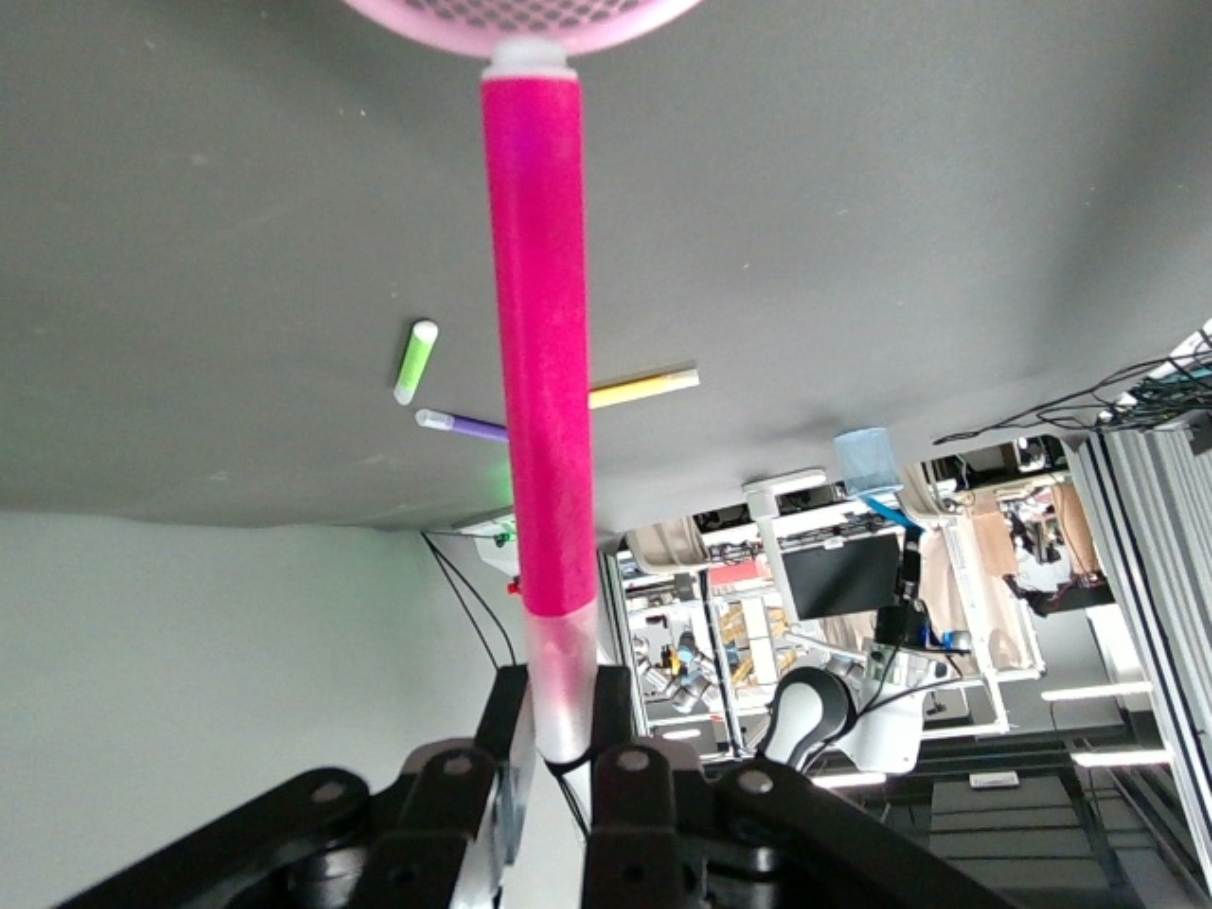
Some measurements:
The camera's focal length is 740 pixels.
Prompt: What length does the pink marker have? [m] Digits only.
Response: 0.136

Prompt: Before I do anything, I need to know how wide the pink marker is. [m] Digits only.
Response: 0.014

Prompt: Tell me the distance from the viewpoint to the pink marker. [m] Digits only.
Response: 0.116

